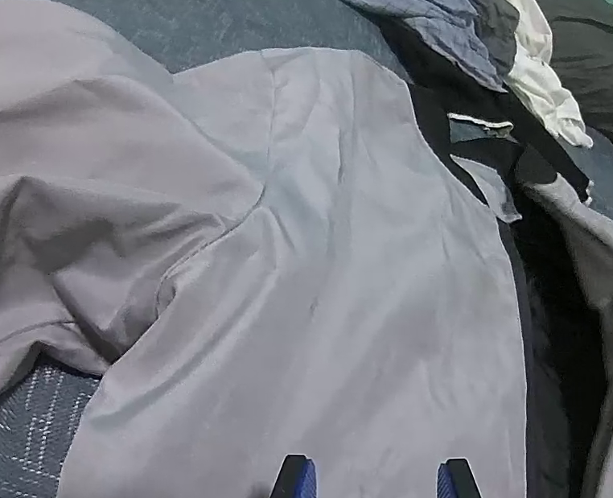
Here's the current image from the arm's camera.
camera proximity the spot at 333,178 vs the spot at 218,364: the spot at 218,364
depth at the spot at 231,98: 243 millimetres
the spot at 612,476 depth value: 219 millimetres
